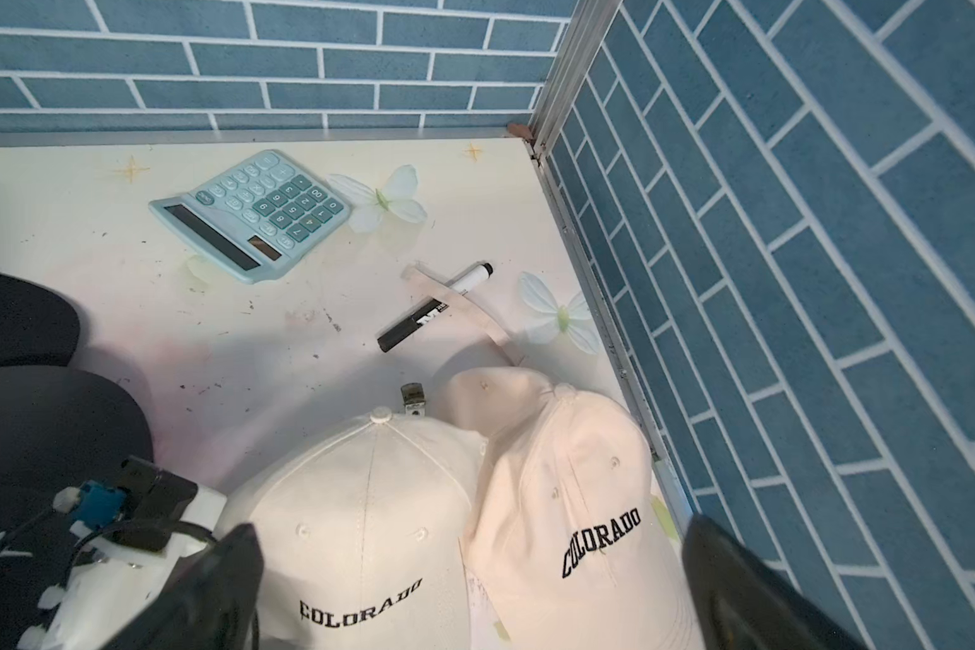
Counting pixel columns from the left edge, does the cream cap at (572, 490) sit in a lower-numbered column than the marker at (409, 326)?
no
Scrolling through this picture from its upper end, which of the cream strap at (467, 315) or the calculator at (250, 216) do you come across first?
the calculator
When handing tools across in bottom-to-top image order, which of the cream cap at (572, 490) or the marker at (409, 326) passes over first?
the cream cap
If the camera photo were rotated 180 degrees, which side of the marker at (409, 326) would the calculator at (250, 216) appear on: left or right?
right
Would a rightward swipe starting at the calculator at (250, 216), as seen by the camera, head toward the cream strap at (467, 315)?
yes
